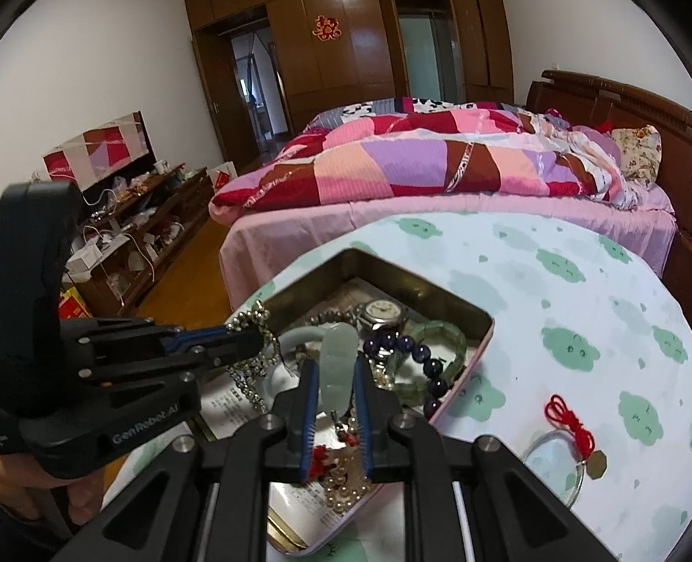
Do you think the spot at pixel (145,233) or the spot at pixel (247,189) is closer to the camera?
spot at pixel (247,189)
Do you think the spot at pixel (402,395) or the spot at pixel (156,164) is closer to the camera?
spot at pixel (402,395)
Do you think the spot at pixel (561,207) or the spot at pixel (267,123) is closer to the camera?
spot at pixel (561,207)
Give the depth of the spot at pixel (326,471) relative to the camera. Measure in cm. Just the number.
14.5
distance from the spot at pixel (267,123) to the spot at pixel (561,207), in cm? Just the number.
441.8
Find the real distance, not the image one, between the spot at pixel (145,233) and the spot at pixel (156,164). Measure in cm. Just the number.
56.0
